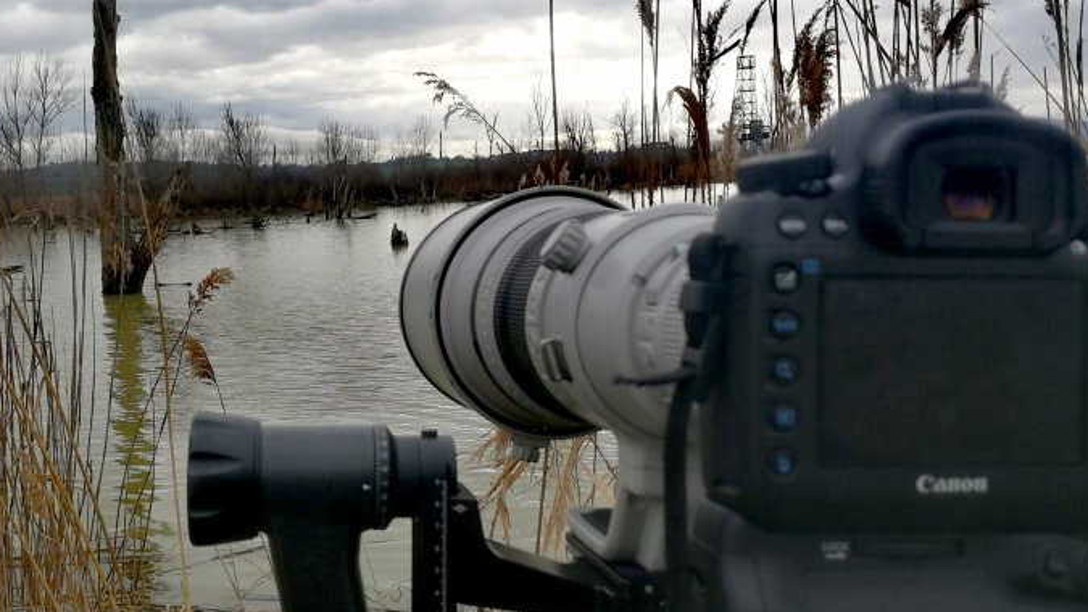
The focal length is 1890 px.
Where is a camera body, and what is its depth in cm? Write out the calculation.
Pixel: (922, 329)
Edge pixels: (877, 529), (974, 90)
Size in the image = sqrt((974 - 877)**2 + (529 - 90)**2) = 450 px
Actual size ~ 12.3 cm
Distance = focal length * actual size / size in the image = 1890 * 12.3 / 450 = 51.7 cm
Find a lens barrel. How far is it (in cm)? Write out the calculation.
Pixel: (548, 310)
Edge pixels: (403, 332), (681, 284)
Size in the image = sqrt((681 - 403)**2 + (332 - 284)**2) = 282 px
Actual size ~ 9.6 cm
Distance = focal length * actual size / size in the image = 1890 * 9.6 / 282 = 64.3 cm
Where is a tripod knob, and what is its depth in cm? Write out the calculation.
Pixel: (224, 479)
Edge pixels: (223, 541), (224, 416)
Size in the image = sqrt((224 - 223)**2 + (541 - 416)**2) = 125 px
Actual size ~ 4.0 cm
Distance = focal length * actual size / size in the image = 1890 * 4.0 / 125 = 60.5 cm
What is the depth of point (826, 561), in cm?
52.7
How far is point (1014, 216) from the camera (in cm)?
51.8
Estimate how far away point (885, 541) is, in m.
0.53
